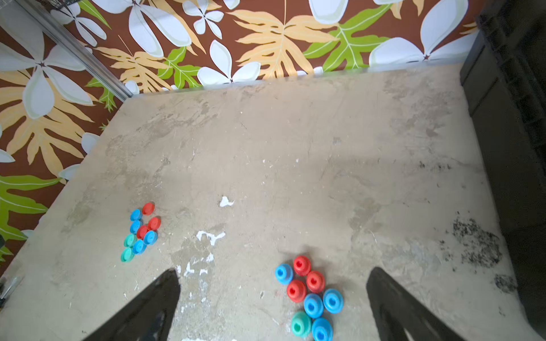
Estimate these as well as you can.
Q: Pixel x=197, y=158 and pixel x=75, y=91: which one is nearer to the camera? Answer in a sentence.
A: Of the two, pixel x=197, y=158 and pixel x=75, y=91, the one nearest the camera is pixel x=197, y=158.
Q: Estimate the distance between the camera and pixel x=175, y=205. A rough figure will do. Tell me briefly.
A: The distance from the camera to pixel x=175, y=205 is 42 centimetres.
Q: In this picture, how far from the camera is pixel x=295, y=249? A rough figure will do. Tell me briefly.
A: The depth of pixel x=295, y=249 is 31 centimetres.
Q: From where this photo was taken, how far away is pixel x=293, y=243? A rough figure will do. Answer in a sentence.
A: From where the picture was taken, pixel x=293, y=243 is about 31 centimetres away.
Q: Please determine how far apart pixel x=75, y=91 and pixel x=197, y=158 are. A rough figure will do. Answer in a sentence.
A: The real-world distance between pixel x=75, y=91 and pixel x=197, y=158 is approximately 53 centimetres.
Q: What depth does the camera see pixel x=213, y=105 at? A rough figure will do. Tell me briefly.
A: Judging by eye, pixel x=213, y=105 is 54 centimetres from the camera.
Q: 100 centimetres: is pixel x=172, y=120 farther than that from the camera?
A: no
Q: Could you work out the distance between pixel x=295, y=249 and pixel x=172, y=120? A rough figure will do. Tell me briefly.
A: The Euclidean distance from pixel x=295, y=249 to pixel x=172, y=120 measures 50 centimetres.
